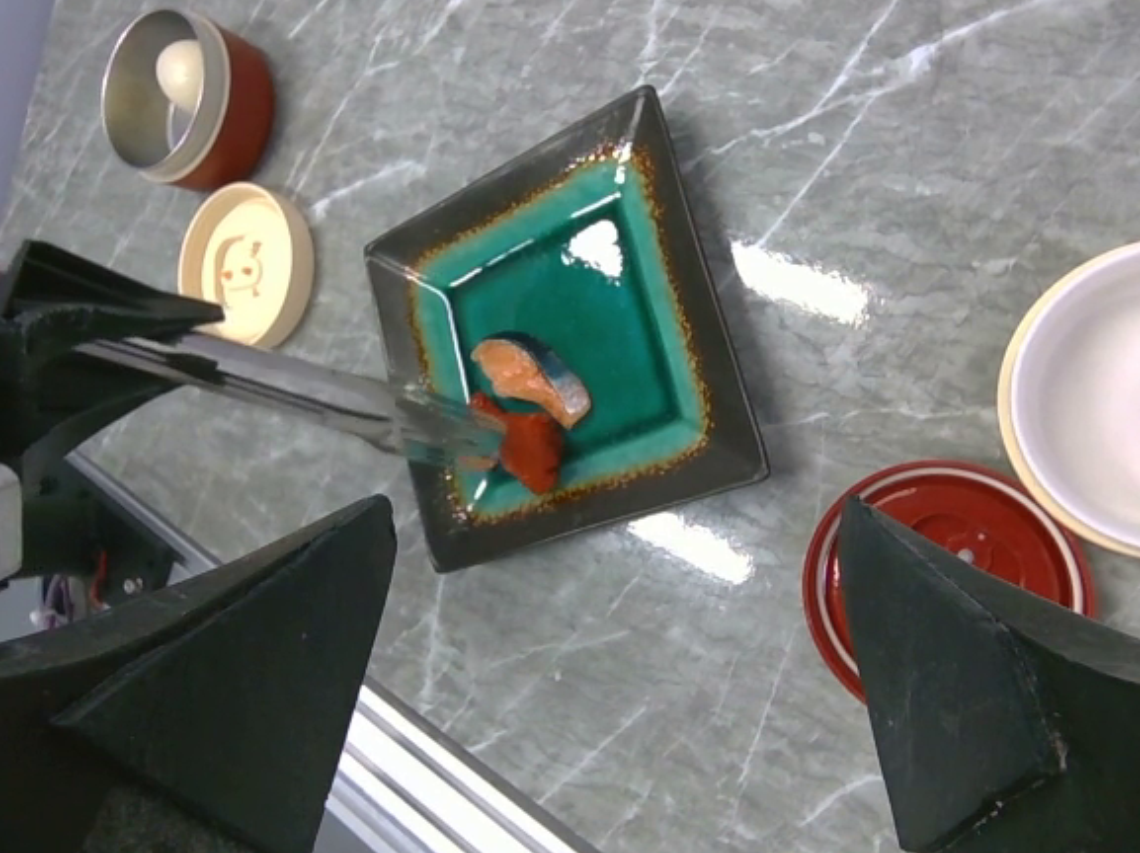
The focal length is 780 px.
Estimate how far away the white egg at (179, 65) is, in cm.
50.4
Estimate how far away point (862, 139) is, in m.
0.368
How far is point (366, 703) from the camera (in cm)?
49.3
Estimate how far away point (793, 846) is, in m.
0.373
